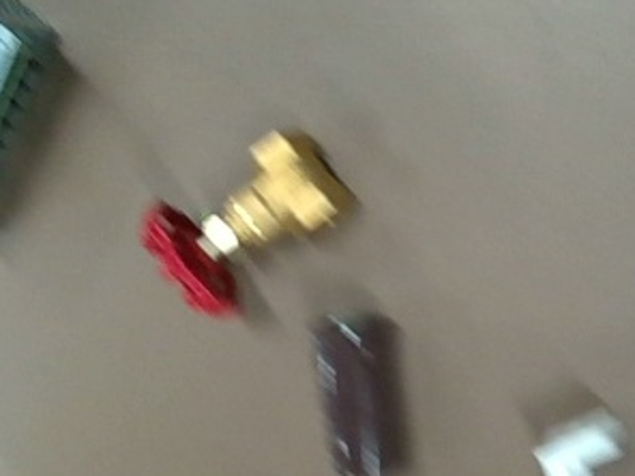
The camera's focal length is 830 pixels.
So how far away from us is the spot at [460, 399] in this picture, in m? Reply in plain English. The camera is separated from the spot at [460, 399] by 0.325 m.
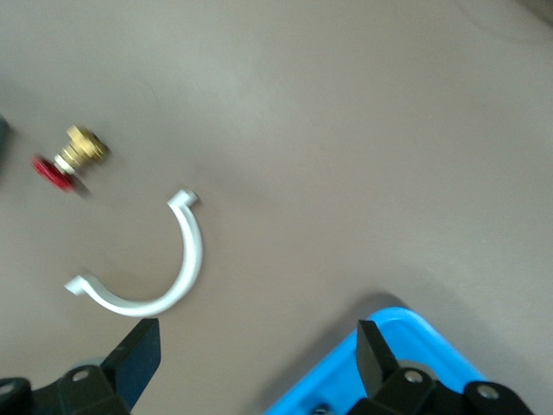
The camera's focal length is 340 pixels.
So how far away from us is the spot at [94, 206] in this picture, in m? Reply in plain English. The camera is separated from the spot at [94, 206] by 0.429 m.
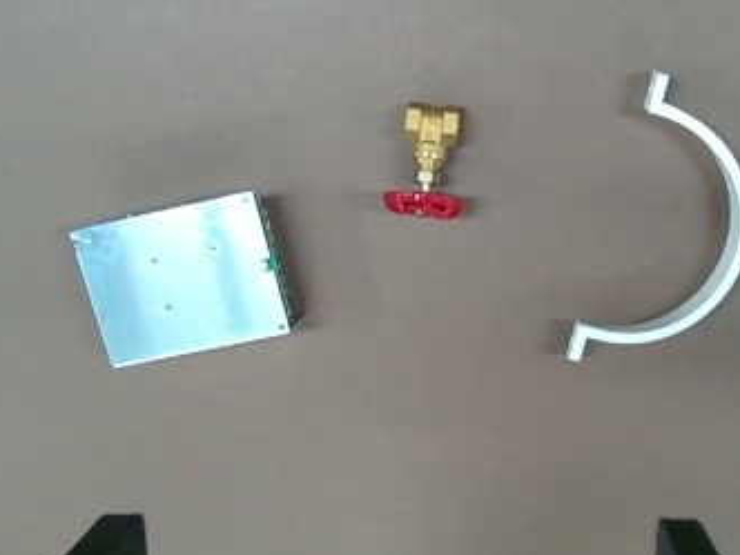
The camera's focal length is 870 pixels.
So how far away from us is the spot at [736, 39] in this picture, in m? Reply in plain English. The camera is separated from the spot at [736, 39] by 0.532 m.
